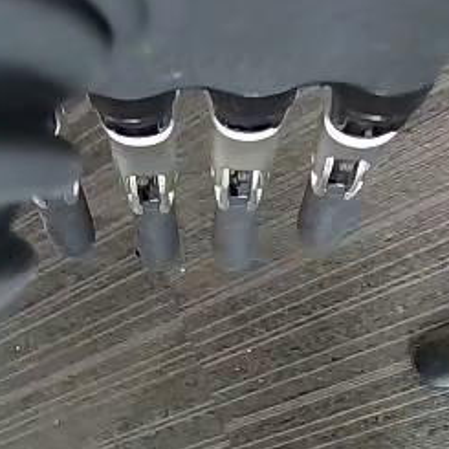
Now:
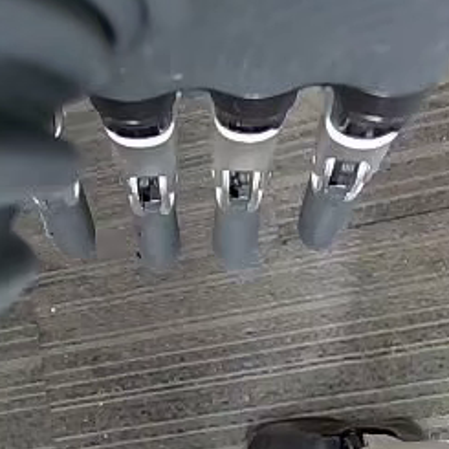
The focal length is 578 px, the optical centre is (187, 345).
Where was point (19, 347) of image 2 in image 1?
[159, 314]
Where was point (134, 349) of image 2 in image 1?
[270, 288]
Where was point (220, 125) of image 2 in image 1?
on the gripper
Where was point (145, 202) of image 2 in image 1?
on the gripper
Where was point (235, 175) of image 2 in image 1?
on the gripper
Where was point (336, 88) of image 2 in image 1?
on the gripper
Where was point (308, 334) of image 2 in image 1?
out of view
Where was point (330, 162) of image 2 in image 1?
on the gripper
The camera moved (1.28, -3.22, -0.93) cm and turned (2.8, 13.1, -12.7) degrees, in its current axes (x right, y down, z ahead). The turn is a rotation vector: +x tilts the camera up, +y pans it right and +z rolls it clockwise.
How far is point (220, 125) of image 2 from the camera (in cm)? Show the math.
Match in image 1: it moves with the camera, so can't triangulate
Depth by eye ≈ 14.4 cm
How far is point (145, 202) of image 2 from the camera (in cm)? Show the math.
Match in image 1: it moves with the camera, so can't triangulate
Depth by eye ≈ 16.9 cm
